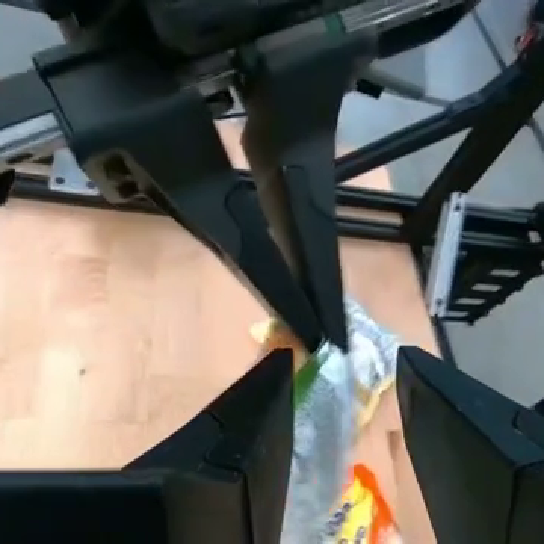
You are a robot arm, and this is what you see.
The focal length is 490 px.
The bag located at (330, 431) has a depth from the camera of 126 mm.
Aligning the claw with the bag located at (330, 431) in the end effector's frame takes 2 mm to the left and 25 mm down.
